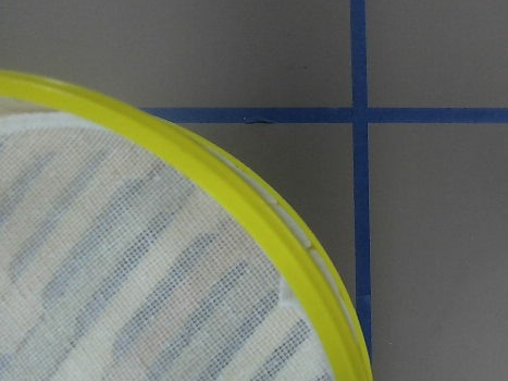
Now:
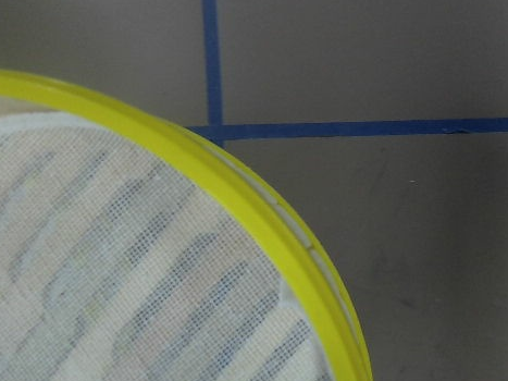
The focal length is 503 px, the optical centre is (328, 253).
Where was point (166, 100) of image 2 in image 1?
out of view
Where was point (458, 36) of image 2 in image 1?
[261, 16]
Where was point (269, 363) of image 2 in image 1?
moved
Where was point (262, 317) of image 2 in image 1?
moved
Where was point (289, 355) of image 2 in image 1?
moved
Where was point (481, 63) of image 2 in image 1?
[285, 47]
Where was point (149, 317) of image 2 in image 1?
moved
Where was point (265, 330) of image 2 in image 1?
moved
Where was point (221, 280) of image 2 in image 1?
moved
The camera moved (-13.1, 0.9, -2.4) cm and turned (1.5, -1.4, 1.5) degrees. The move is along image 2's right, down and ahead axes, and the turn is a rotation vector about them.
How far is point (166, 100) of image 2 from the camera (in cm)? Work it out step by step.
Same point in image 1: out of view, so can't triangulate
Depth ≈ 34.7 cm
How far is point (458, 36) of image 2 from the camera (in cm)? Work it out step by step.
Same point in image 1: (261, 16)
Lens distortion: small
With the camera's turn undone = (261, 16) rotated by (-1.5, 1.4, -1.5) degrees = (268, 34)
Parallax in x = 268 - 458 = -190 px
Pixels from centre = 268 - 328 = -60 px
Depth = (focal length × move right - pixels from centre × move ahead) / parallax = (503 × (-13.1) - (-60) × (-2.4)) / (-190) = (-6589.3 - 144) / (-190) = -6733.3 / (-190) = 35.4 cm
